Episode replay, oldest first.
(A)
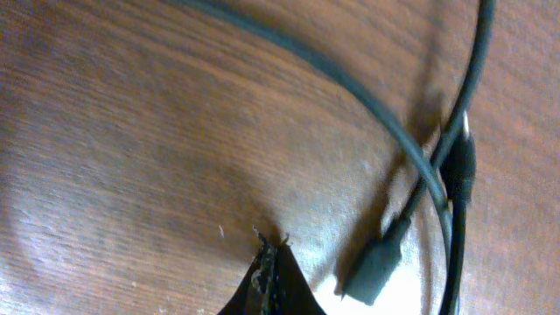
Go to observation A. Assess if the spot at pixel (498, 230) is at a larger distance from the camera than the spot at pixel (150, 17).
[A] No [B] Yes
B
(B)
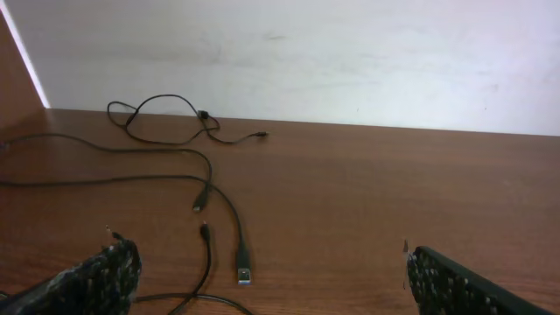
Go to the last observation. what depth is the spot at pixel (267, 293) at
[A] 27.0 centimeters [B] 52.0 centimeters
A
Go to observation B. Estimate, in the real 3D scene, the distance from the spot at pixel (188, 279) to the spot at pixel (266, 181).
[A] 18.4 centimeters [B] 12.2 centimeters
A
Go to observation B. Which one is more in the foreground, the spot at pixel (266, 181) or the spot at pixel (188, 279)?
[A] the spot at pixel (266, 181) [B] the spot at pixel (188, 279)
B
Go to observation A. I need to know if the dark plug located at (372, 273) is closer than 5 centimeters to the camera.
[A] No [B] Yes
A
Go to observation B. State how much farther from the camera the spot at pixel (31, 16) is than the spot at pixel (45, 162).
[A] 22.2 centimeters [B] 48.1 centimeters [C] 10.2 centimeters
C
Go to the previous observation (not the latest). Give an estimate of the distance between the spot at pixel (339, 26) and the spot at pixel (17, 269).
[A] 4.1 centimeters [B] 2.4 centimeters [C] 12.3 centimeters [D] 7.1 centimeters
C
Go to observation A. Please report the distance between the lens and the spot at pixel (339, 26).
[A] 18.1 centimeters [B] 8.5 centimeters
B
